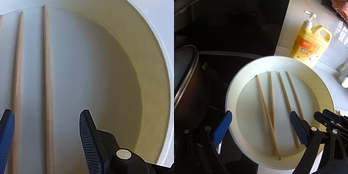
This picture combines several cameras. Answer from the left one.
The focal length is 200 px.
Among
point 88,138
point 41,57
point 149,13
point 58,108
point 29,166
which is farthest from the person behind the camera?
point 149,13

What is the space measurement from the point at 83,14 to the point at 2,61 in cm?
11.3

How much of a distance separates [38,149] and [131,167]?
12.1cm

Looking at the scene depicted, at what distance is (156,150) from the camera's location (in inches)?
4.85

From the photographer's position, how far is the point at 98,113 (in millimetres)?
187

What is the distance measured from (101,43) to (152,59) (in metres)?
0.07

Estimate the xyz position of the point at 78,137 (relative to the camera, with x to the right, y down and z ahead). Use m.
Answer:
(-0.006, 0.046, 0.179)

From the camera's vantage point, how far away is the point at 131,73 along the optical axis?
0.20 meters

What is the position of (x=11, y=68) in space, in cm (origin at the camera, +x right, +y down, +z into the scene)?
(-8.5, -2.0, 21.0)

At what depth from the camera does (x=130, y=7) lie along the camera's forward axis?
166 millimetres

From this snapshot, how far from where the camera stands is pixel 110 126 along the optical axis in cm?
18.1

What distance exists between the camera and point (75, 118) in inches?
7.31

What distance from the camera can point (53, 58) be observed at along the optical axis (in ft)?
0.70

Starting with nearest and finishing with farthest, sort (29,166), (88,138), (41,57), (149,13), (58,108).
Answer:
(88,138)
(29,166)
(58,108)
(41,57)
(149,13)

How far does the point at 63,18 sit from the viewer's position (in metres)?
0.23

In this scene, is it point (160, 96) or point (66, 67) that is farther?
point (66, 67)

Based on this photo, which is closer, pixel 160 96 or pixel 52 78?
pixel 160 96

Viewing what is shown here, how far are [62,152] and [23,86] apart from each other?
80mm

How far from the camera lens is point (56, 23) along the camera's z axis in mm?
231

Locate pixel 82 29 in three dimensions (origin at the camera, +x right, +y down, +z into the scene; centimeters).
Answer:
(-0.4, -6.7, 22.6)

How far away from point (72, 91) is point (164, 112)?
0.316 ft

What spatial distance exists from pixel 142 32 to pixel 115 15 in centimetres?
4.3

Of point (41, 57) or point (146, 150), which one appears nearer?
point (146, 150)
